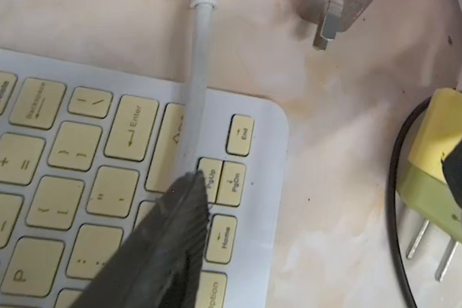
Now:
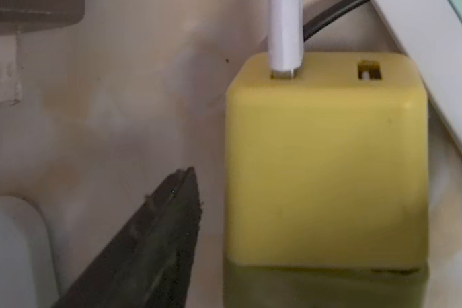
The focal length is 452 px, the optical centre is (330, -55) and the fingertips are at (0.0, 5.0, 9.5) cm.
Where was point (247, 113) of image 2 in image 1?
[447, 101]
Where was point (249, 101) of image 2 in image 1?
[452, 95]
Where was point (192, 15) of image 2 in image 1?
[387, 56]
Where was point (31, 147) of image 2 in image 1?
[290, 83]
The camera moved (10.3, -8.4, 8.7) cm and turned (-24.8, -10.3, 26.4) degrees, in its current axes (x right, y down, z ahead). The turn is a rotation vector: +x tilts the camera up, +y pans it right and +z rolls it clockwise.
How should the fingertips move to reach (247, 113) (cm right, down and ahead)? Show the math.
Match in image 1: (447, 101)
Lens distortion: small
Without the rotation = (447, 101) rotated by (24.8, 10.3, -26.4) degrees = (549, -181)
Disparity in x = 549 - 247 = 302 px
Pixels from centre = 549 - 330 = 219 px
Depth = (focal length · move right - pixels from centre · move ahead) / disparity = (452 · 10.3 - 219 · 8.7) / 302 = (4655.6 - 1905.3) / 302 = 2750.3 / 302 = 9.1 cm
Right of the camera ≈ -1.7 cm
Down from the camera ≈ 3.2 cm
From the fingertips = (right, down, depth) - fingertips = (-1.7, 3.2, 9.1) - (0.0, 5.0, 9.5) = (-1.7, -1.8, -0.4) cm
Between the fingers? no
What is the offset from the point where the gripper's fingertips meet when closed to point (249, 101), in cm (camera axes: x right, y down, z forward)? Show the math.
Match in image 1: (452, 95)
Lens distortion: small
Without the rotation = (452, 95) rotated by (24.8, 10.3, -26.4) degrees = (552, -189)
Disparity in x = 552 - 249 = 303 px
Pixels from centre = 552 - 330 = 222 px
Depth = (focal length · move right - pixels from centre · move ahead) / disparity = (452 · 10.3 - 222 · 8.7) / 303 = (4655.6 - 1931.4) / 303 = 2724.2 / 303 = 9.0 cm
Right of the camera ≈ -1.6 cm
Down from the camera ≈ 2.9 cm
From the fingertips = (right, down, depth) - fingertips = (-1.6, 2.9, 9.0) - (0.0, 5.0, 9.5) = (-1.6, -2.1, -0.5) cm
Between the fingers? no
